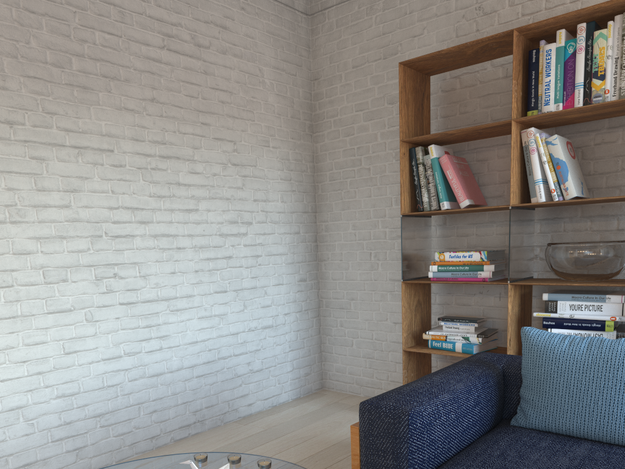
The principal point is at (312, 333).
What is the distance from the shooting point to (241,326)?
3633 millimetres

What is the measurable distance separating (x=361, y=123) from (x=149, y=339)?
2.10m

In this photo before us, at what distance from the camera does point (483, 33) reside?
312 centimetres

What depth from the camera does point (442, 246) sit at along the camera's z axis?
3491mm

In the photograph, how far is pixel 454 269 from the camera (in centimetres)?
308

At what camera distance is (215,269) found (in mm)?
3431

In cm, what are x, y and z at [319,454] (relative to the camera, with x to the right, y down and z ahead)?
(4, 68, 302)

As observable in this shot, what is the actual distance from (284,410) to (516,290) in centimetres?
180

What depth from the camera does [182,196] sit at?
10.5 feet

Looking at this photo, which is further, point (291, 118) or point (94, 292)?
point (291, 118)

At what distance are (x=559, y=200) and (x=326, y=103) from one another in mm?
1983

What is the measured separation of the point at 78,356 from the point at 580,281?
2.63 m

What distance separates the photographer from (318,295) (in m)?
4.23

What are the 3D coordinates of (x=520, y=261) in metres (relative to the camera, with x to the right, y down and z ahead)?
(1.14, -0.40, 2.92)

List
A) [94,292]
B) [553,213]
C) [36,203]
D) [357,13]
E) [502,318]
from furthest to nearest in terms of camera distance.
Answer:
[357,13] → [502,318] → [553,213] → [94,292] → [36,203]

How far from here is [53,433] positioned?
107 inches

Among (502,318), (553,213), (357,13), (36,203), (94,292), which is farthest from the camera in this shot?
(357,13)

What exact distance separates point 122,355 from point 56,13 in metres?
1.73

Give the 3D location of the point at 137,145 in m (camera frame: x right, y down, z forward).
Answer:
(-0.97, -1.05, 2.95)

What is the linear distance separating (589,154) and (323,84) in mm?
1966

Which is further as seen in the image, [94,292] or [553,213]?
[553,213]

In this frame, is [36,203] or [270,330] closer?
[36,203]

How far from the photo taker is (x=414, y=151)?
10.4 feet
